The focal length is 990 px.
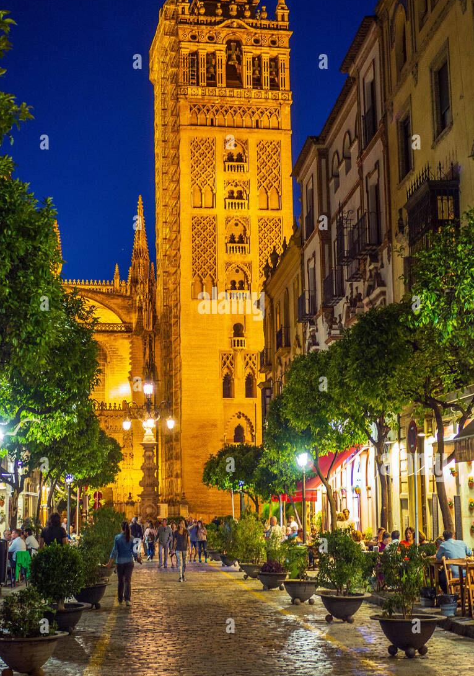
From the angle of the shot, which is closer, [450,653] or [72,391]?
[450,653]

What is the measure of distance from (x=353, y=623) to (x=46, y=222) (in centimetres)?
787

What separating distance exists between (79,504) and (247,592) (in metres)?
34.5

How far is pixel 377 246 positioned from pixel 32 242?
18.7 meters

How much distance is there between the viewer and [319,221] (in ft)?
133

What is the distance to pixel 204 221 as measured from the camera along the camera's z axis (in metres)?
73.9

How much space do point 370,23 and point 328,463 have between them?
17.1 meters

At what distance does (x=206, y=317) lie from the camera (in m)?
72.7

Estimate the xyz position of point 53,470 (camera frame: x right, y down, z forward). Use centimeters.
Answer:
(-752, 542, 4058)

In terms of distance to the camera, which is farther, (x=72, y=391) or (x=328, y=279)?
(x=328, y=279)

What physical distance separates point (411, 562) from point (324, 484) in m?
14.8

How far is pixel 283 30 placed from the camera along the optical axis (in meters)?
78.8

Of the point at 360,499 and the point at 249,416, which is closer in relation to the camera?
the point at 360,499

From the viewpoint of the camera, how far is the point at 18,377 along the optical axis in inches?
854

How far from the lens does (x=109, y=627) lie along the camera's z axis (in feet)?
51.4

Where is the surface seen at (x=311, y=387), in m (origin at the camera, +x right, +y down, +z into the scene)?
(2.12, 1.39, 28.07)

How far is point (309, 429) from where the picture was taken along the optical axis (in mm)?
28698

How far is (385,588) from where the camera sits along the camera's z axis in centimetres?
1303

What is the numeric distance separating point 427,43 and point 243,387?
4766 centimetres

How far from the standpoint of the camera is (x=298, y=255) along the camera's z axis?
154 feet

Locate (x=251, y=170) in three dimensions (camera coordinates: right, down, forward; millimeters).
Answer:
(1079, -12693, 74944)

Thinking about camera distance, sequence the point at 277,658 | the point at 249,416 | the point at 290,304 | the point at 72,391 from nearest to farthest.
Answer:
1. the point at 277,658
2. the point at 72,391
3. the point at 290,304
4. the point at 249,416

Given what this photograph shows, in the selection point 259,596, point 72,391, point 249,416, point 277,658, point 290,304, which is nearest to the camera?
point 277,658
